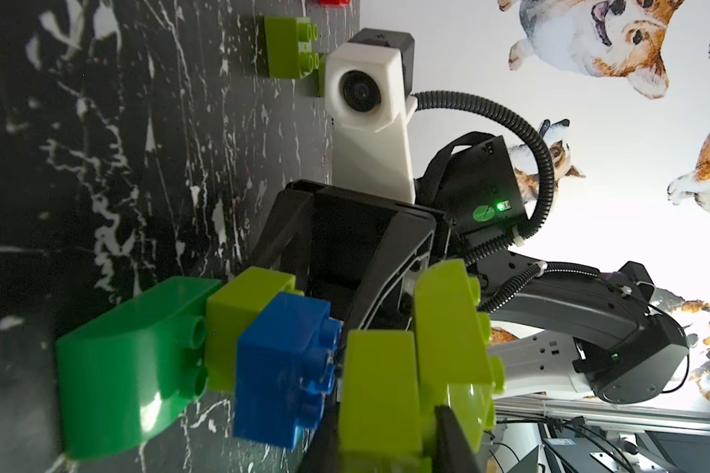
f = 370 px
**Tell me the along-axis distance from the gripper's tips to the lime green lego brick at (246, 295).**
~1.5 in

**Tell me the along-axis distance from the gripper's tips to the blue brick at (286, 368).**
~0.5 in

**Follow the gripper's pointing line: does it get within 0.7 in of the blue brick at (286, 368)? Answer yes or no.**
no

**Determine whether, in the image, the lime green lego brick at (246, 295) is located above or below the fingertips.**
above

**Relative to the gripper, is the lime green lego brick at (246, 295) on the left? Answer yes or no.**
yes

